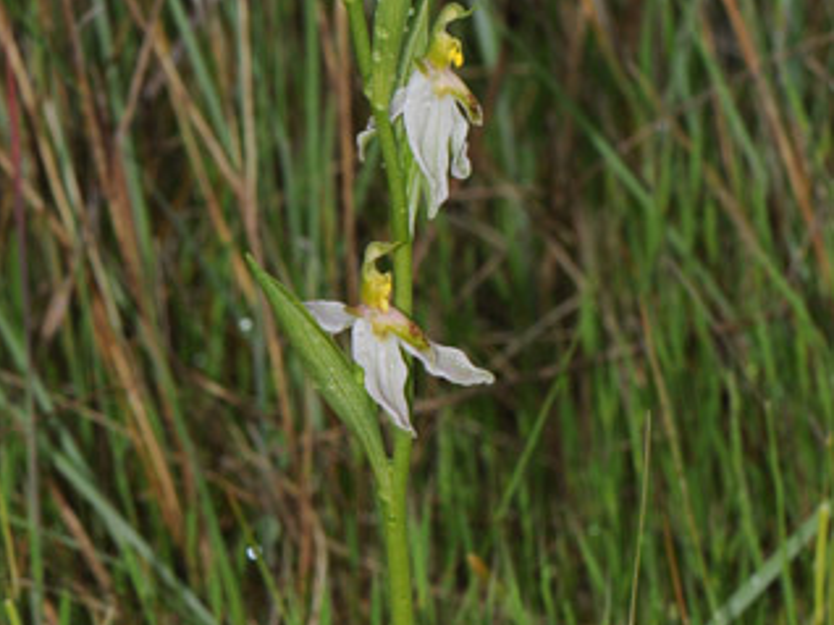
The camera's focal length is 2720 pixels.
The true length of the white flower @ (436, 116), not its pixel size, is 3.4 centimeters.
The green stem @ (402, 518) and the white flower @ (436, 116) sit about 6.4 centimeters from each other.
